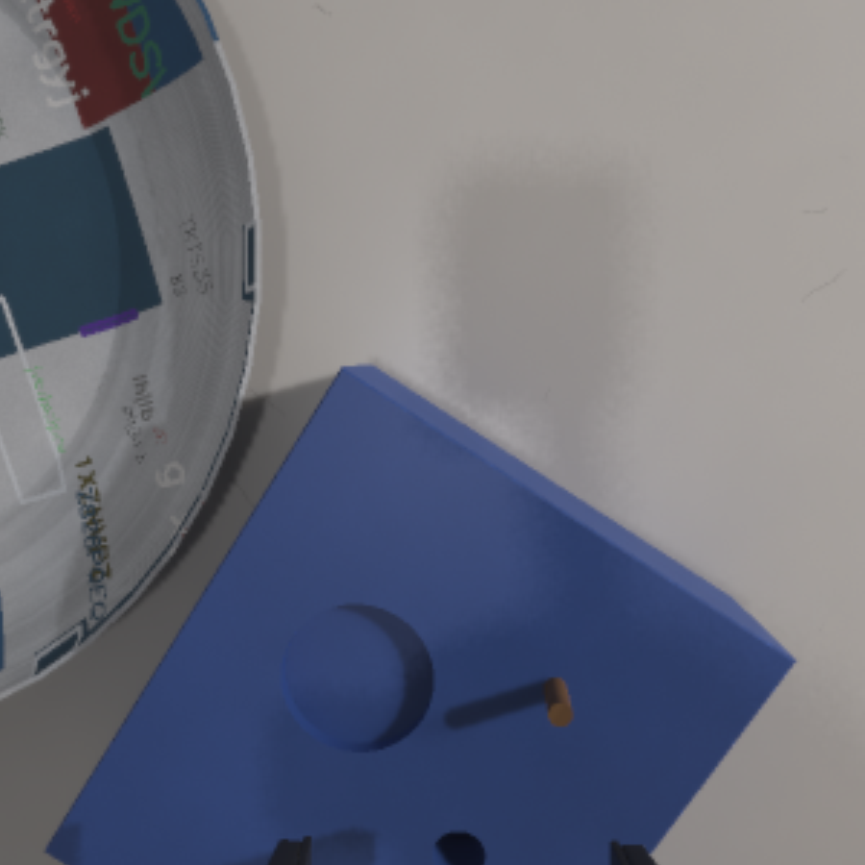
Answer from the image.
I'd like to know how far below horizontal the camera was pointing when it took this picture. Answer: Approx. 84 deg
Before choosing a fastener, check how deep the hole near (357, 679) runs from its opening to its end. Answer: Approx. 4 millimeters
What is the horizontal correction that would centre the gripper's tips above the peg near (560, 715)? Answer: Approx. 25 millimeters
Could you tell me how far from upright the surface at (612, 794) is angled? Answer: Approx. 90 deg
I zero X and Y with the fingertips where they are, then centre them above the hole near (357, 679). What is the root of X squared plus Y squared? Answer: Approx. 28 millimeters
